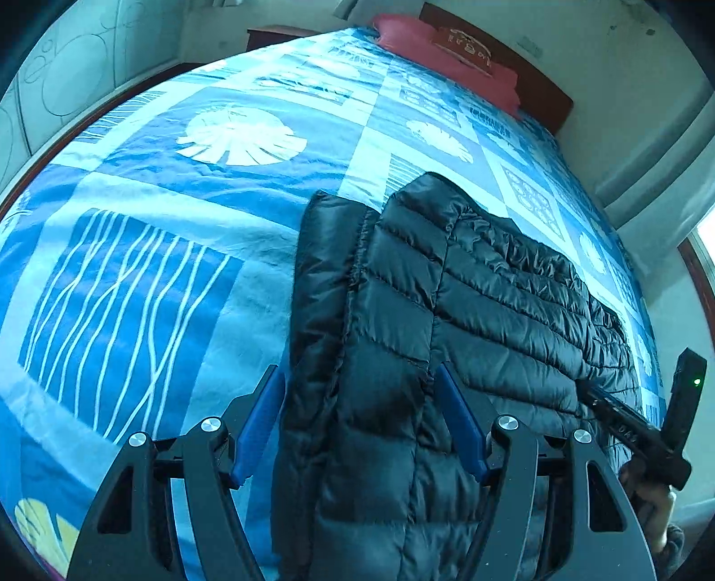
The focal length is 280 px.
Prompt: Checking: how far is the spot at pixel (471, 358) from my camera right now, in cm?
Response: The spot at pixel (471, 358) lies at roughly 14.7 centimeters from the camera.

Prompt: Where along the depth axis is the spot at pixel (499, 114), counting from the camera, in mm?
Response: Seen from the camera, the spot at pixel (499, 114) lies at a depth of 856 millimeters.

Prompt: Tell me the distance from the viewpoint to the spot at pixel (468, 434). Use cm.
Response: The camera is separated from the spot at pixel (468, 434) by 7.5 centimeters.

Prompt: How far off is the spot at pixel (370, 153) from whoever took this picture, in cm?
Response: The camera is separated from the spot at pixel (370, 153) by 30.0 centimeters.

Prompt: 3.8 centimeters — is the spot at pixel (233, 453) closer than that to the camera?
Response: no

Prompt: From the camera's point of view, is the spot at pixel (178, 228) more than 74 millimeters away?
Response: yes

